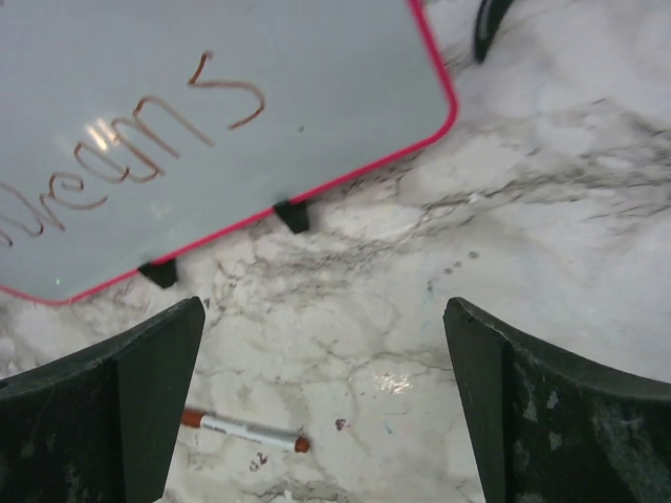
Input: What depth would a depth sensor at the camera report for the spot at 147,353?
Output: 10.7cm
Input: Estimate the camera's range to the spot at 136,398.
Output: 10.1cm
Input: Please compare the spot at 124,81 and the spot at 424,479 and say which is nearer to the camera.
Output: The spot at 124,81
